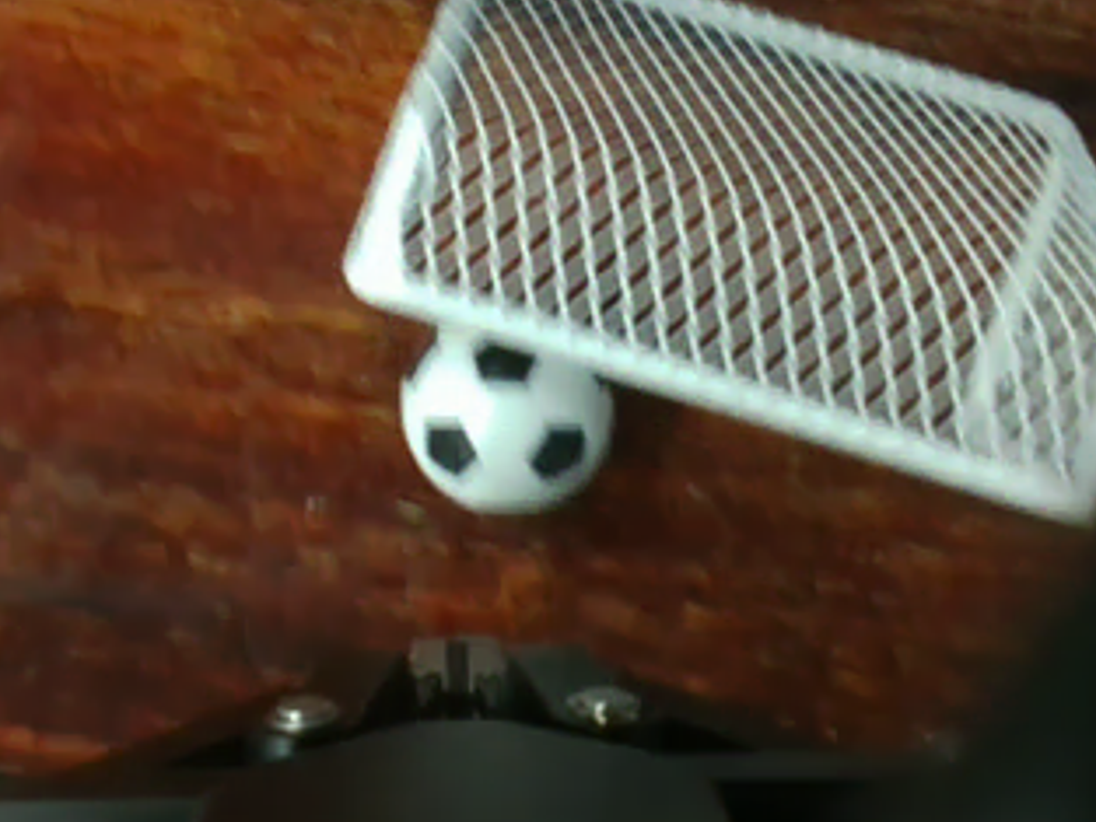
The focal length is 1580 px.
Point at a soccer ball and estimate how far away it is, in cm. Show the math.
Position in the image: (509, 414)
Edge pixels: (405, 404), (601, 457)
Size in the image = sqrt((601 - 405)^2 + (457 - 404)^2) = 203 px
Actual size ≈ 3.3 cm
Depth = focal length * actual size / size in the image = 1580 * 3.3 / 203 = 25.7 cm
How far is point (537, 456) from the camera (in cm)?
25.4
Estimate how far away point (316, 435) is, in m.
0.288
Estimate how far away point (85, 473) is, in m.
0.287
